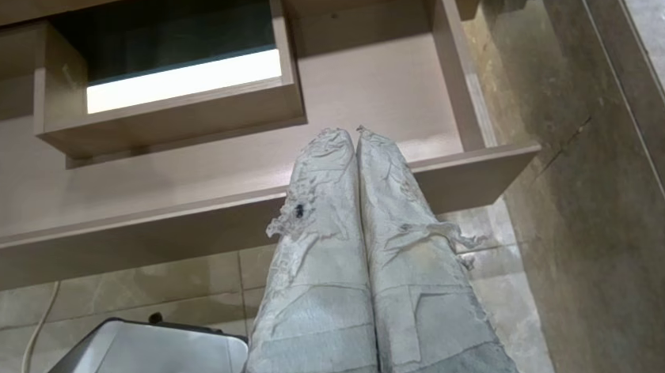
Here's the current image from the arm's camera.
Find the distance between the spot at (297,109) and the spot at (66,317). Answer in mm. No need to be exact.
682 mm.
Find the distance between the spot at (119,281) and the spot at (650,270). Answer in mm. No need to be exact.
956 mm.
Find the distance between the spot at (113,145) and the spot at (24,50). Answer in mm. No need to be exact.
239 mm.
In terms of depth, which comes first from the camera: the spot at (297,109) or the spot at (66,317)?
The spot at (297,109).
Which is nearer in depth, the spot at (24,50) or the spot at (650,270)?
The spot at (650,270).
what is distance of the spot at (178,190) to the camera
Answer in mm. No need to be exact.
857 mm.
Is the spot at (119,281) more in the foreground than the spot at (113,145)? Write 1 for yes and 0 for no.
0
